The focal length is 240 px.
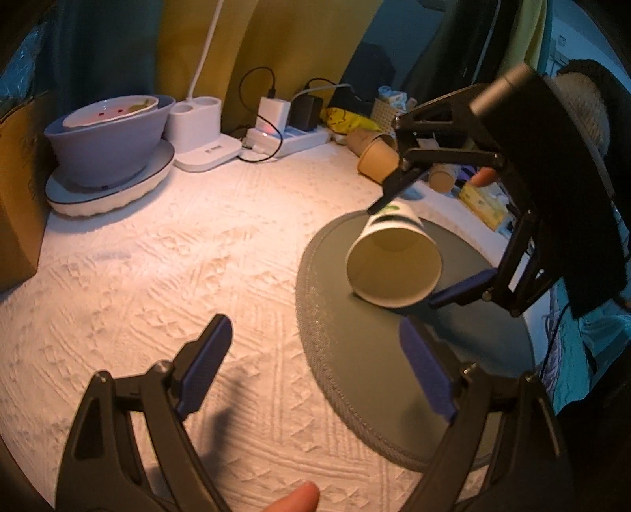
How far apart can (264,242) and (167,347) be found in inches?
4.70

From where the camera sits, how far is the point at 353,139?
0.421m

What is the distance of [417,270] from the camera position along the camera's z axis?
0.180m

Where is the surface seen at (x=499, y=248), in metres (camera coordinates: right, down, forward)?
(0.345, -0.013, 0.352)

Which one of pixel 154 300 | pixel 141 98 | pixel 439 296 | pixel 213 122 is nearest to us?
pixel 154 300

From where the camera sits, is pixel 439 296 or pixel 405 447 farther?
pixel 439 296

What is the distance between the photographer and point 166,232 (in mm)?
182

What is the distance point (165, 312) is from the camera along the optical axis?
13.4 centimetres

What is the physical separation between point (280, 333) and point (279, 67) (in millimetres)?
392

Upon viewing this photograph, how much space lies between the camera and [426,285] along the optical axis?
0.565 ft

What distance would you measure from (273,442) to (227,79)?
1.330 ft

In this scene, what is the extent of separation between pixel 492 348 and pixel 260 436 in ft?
0.749

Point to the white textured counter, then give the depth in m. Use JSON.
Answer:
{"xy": [157, 276], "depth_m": 0.150}

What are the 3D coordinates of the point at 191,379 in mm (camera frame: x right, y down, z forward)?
(-42, 42, 67)

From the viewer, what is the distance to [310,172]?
0.333m

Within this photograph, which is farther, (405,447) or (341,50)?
(341,50)

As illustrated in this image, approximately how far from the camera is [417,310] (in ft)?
0.644

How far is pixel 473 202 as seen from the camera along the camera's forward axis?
0.417 m
